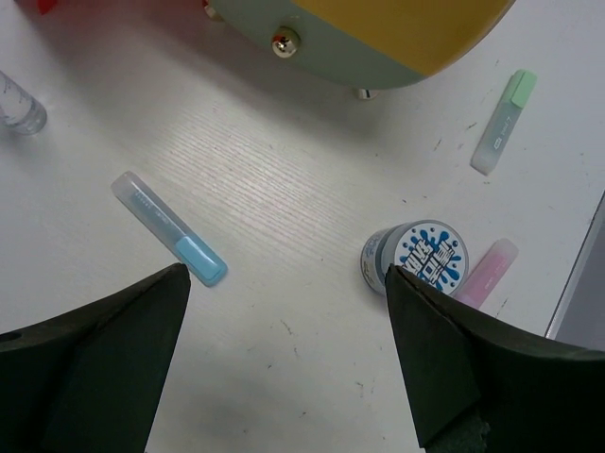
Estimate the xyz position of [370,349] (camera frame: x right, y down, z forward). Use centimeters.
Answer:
(6.1, 10.7, 33.7)

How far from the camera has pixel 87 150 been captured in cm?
31.4

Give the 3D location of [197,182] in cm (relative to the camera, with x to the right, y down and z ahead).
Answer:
(-9.3, -4.4, 32.6)

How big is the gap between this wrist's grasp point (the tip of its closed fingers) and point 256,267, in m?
0.182

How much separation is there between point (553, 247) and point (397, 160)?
0.188 meters

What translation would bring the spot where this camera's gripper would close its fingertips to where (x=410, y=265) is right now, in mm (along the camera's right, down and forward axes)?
(87, 9, 128)

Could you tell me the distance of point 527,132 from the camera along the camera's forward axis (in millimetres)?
386

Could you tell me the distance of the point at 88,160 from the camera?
313 mm

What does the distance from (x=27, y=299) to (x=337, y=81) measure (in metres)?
0.314

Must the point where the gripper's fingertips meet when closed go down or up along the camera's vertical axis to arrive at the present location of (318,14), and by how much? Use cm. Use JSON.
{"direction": "up", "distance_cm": 16.6}

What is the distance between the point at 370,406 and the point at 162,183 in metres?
0.271

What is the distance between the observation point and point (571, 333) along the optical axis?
376mm

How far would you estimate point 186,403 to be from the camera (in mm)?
308

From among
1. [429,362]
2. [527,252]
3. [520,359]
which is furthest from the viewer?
[527,252]

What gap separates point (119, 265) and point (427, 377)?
0.918ft

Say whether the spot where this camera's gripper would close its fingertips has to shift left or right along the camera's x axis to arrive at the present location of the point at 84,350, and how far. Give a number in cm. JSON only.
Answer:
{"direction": "left", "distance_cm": 4.1}

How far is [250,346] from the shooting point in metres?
0.320

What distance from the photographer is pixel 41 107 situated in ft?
1.003

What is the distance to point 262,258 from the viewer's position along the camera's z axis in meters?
0.329

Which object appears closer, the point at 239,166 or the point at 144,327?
the point at 144,327

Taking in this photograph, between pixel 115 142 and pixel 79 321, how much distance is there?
0.274 meters

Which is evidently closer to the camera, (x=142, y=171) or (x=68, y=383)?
(x=68, y=383)

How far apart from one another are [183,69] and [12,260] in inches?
8.50

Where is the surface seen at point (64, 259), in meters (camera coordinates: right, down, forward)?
(-0.197, 0.022, 0.303)

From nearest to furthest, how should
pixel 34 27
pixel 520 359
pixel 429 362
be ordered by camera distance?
pixel 520 359, pixel 429 362, pixel 34 27

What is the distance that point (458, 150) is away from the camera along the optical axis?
0.371m

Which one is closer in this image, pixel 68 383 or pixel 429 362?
pixel 68 383
